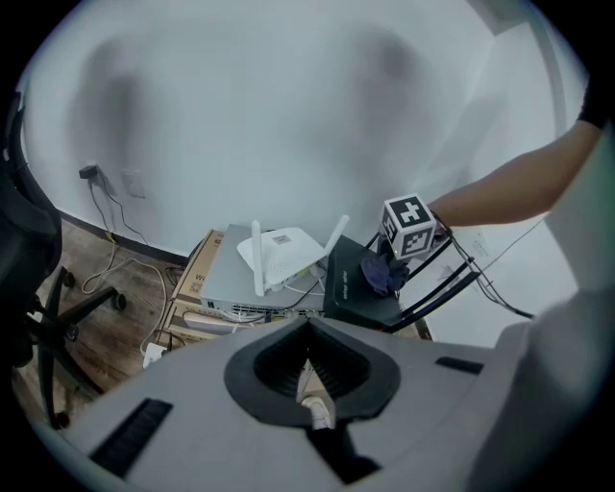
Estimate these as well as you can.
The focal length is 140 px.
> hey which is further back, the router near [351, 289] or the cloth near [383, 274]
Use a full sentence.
Of the router near [351, 289] and the cloth near [383, 274], the more distant from the viewpoint is the cloth.
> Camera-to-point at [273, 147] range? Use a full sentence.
The depth of the point at [273, 147] is 29 centimetres.
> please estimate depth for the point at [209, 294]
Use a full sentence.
The distance between the lens and the point at [209, 294] is 20 centimetres.
